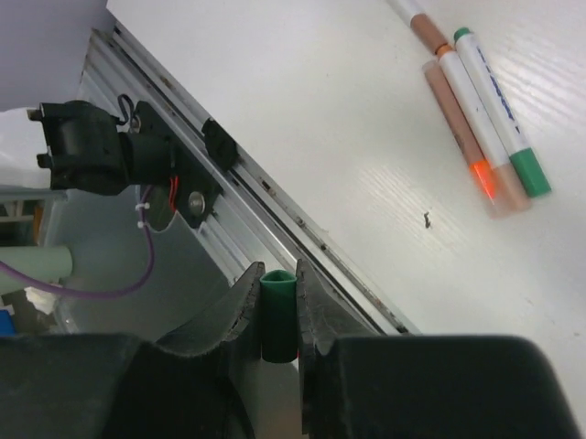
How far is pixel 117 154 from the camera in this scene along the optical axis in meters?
0.370

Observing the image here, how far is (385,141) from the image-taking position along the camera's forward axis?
0.288 metres

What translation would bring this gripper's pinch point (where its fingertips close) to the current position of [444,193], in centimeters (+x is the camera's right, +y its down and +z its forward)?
(11.5, -4.0, 11.4)

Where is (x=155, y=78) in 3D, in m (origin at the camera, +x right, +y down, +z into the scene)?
(-0.189, -0.195, 0.486)

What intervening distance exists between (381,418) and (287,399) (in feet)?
1.261

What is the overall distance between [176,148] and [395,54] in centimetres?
28.3

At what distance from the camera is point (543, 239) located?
0.745 feet

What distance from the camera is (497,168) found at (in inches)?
9.09

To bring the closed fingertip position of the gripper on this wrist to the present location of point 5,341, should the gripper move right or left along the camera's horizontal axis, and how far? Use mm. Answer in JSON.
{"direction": "left", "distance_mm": 23}

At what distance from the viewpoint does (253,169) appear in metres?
0.391

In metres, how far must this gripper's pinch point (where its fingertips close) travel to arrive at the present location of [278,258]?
0.220

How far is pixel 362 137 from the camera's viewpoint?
0.986 feet

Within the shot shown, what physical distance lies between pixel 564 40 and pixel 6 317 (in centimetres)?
202.0

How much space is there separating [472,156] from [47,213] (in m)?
0.780

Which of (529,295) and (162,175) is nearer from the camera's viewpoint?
(529,295)

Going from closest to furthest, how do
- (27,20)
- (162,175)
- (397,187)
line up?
(397,187) → (162,175) → (27,20)

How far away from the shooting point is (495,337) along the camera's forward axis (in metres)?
0.034

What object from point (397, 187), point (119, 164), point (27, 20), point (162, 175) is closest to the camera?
point (397, 187)

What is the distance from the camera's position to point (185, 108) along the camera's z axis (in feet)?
1.479

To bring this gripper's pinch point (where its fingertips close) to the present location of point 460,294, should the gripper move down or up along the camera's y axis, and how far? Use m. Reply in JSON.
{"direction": "down", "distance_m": 0.033}

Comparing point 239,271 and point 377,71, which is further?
point 239,271

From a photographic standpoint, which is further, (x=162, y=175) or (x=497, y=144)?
(x=162, y=175)

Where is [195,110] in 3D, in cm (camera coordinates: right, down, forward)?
(-12.0, -13.6, 43.8)

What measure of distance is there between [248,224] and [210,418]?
1.098ft

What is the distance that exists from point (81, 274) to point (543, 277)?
70.5 cm

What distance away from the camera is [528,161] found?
8.71 inches

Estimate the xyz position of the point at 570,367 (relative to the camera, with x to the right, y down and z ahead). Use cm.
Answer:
(17.3, 9.1, 22.3)
